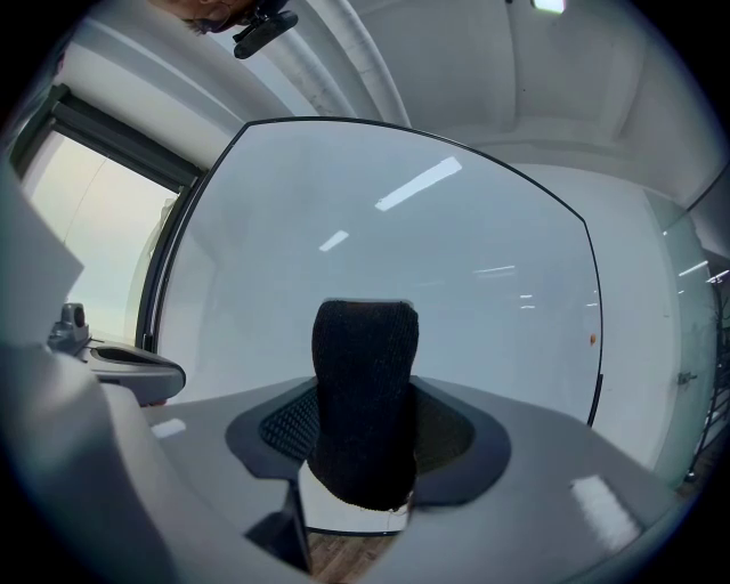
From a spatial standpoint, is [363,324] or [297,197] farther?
[297,197]

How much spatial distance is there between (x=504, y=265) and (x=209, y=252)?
55.2 cm

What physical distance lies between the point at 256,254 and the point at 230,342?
14.2cm

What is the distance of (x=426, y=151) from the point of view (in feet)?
1.058

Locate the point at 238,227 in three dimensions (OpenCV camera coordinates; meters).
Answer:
(-0.223, -0.108, 0.248)

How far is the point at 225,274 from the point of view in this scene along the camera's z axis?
0.762ft

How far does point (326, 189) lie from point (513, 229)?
0.407 metres

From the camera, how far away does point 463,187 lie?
0.312 metres

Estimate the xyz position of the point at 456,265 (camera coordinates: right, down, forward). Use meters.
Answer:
(0.152, -0.042, 0.275)

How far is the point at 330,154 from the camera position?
0.960ft

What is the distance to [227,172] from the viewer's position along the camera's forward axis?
266 mm

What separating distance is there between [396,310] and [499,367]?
301mm

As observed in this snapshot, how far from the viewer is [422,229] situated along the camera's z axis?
0.279m

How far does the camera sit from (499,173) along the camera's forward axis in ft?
1.128

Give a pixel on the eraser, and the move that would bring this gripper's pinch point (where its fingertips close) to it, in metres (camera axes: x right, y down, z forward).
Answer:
(365, 400), offset (0.006, 0.004, -0.027)

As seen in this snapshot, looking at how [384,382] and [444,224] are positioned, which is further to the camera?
[444,224]

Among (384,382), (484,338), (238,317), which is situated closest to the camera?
(384,382)

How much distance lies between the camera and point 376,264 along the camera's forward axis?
0.851 ft
